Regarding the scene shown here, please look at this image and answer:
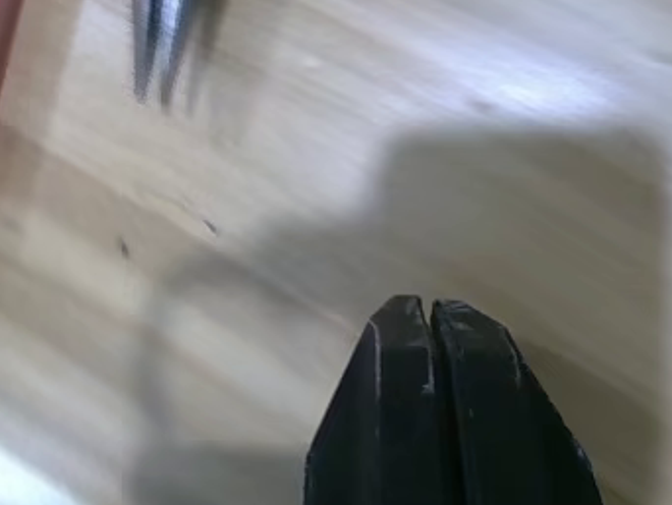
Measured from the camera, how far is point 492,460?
8.2cm

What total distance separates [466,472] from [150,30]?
100 millimetres

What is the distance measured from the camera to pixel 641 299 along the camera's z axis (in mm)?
128

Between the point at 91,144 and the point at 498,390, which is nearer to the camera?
the point at 498,390

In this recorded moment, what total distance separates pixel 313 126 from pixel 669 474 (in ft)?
0.281

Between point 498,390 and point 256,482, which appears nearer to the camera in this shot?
point 498,390

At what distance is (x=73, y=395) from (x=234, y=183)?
2.03 inches

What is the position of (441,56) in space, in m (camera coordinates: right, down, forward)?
(0.018, -0.034, 0.136)

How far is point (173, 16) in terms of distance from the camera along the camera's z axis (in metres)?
0.141

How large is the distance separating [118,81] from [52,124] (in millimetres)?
16

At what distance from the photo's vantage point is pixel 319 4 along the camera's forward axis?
0.460 feet

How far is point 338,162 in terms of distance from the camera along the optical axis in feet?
0.457

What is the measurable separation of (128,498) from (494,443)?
0.089m

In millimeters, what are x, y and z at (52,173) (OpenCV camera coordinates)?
(-54, -15, 151)

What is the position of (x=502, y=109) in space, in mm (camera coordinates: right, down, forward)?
(28, -24, 134)

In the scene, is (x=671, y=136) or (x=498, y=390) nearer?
(x=498, y=390)

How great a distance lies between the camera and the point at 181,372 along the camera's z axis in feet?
0.476

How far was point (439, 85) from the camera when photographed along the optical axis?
0.136 metres

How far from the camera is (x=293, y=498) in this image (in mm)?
141

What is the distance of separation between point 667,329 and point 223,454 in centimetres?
8.2

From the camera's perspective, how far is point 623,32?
129 millimetres
